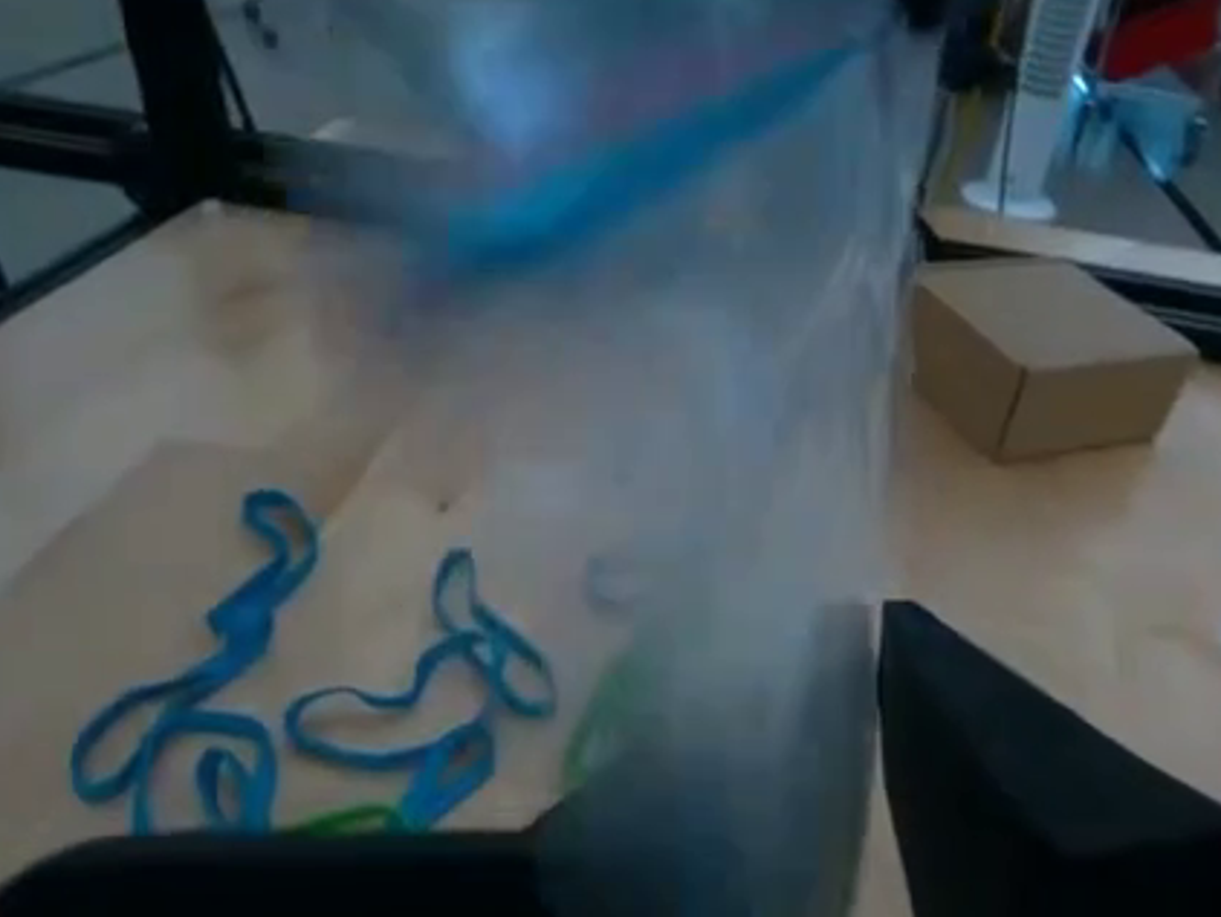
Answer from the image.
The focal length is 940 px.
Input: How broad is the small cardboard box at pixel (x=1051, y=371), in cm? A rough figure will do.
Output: 13 cm
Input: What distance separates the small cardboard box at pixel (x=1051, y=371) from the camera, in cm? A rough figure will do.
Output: 42 cm
